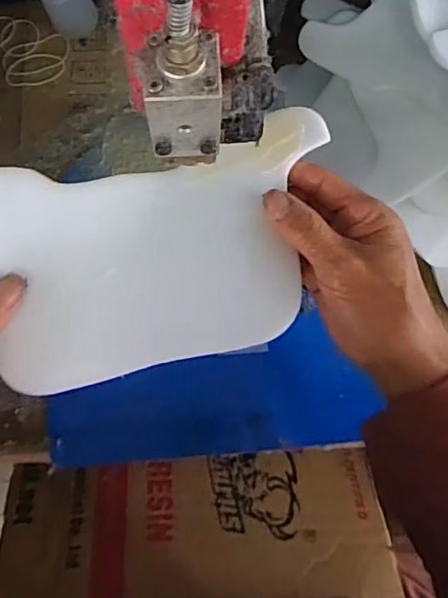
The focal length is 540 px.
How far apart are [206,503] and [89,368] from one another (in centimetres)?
28.2

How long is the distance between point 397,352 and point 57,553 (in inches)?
14.89

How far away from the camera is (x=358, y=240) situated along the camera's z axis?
333 mm

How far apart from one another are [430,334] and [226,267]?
0.393 ft

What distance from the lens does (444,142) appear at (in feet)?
1.390

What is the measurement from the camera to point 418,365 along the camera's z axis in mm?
324

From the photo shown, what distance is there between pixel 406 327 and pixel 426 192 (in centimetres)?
17.6

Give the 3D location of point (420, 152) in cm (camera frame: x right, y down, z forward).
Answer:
(15.6, -12.0, 43.3)

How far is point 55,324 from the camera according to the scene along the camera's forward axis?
0.332m

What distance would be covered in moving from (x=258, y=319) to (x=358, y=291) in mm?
63

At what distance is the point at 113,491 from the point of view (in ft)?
1.874

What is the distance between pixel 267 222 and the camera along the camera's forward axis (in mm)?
342

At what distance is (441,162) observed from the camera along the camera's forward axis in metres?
0.431

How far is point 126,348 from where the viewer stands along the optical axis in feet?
1.133

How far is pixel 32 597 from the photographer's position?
0.526 metres

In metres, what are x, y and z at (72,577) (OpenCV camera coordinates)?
(-0.134, 0.226, 0.536)

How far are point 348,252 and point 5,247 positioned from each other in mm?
199

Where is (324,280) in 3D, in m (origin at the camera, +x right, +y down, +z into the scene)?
(0.057, -0.015, 0.333)
